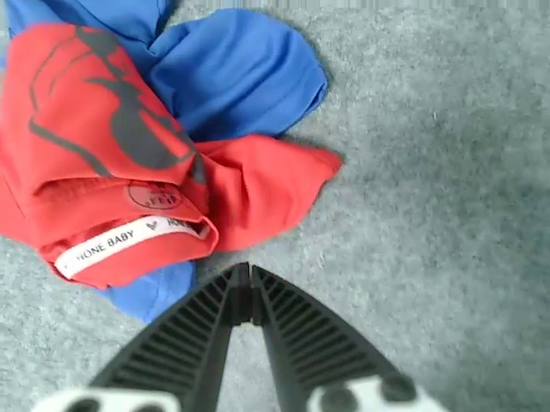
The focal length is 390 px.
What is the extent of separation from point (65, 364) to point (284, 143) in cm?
22.5

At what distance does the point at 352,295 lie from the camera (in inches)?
9.77

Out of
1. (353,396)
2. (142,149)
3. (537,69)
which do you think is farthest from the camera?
(537,69)

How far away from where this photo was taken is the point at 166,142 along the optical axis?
19.8 centimetres

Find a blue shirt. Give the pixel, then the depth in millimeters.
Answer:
(233, 69), 252 millimeters

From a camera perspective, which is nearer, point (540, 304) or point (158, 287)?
point (158, 287)

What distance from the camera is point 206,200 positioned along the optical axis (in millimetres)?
231

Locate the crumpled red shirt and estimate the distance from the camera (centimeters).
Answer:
(259, 190), 23.6 centimeters

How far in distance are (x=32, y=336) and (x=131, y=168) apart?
19.3 cm

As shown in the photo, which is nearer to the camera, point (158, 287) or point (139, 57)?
point (158, 287)

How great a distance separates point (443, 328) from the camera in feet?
0.786

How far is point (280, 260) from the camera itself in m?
0.256

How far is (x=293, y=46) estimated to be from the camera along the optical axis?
9.46 inches

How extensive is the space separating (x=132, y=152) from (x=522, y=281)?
0.232 meters

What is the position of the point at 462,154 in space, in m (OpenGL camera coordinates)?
(0.116, 0.032, -0.238)

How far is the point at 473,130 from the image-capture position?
23.7cm

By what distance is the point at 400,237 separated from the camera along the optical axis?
0.801 ft

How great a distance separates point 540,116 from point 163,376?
0.251m

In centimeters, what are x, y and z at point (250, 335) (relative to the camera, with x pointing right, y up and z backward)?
(-1.5, -8.6, -25.9)
